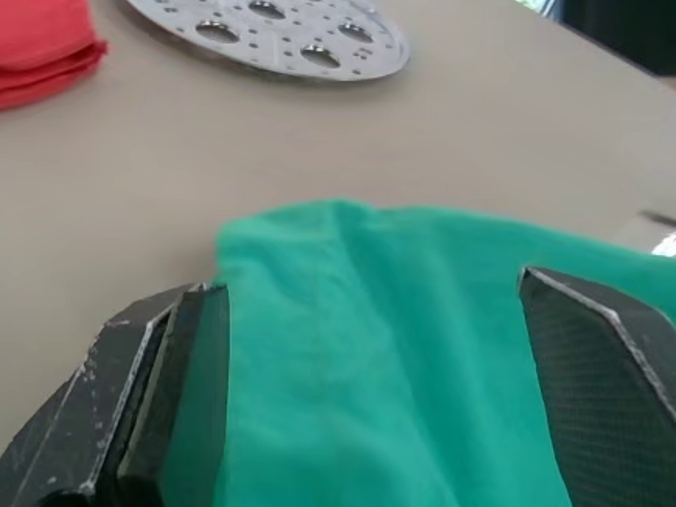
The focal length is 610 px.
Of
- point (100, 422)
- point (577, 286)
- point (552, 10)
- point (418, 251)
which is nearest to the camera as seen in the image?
point (100, 422)

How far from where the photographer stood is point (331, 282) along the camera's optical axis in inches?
8.59

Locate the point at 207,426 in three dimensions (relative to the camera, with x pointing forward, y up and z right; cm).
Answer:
(7.4, -2.1, -1.6)

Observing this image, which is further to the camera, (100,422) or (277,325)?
(277,325)

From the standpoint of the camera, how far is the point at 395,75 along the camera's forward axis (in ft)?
1.43

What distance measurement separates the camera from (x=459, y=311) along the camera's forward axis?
0.648 feet

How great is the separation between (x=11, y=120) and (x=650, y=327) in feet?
0.95

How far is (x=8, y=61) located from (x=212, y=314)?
0.26 metres

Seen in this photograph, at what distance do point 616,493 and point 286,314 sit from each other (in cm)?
12.1

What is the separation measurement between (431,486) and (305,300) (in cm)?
6.5

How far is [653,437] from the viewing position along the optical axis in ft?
0.21

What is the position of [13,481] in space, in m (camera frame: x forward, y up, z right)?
(0.055, -0.021, -0.030)

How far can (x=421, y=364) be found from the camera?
0.612ft

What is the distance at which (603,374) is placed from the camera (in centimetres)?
7.2

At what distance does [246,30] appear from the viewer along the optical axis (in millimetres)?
411

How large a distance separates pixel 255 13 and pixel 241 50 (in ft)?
0.25

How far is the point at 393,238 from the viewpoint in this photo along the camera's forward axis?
23.1 cm

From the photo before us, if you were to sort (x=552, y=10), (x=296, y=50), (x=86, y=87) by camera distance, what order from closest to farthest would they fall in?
(x=86, y=87)
(x=296, y=50)
(x=552, y=10)

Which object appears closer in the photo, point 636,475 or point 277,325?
point 636,475

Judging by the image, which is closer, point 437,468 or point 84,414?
point 84,414

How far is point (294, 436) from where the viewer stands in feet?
0.50

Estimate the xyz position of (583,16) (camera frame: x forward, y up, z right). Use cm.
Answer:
(91.7, 35.0, 36.1)
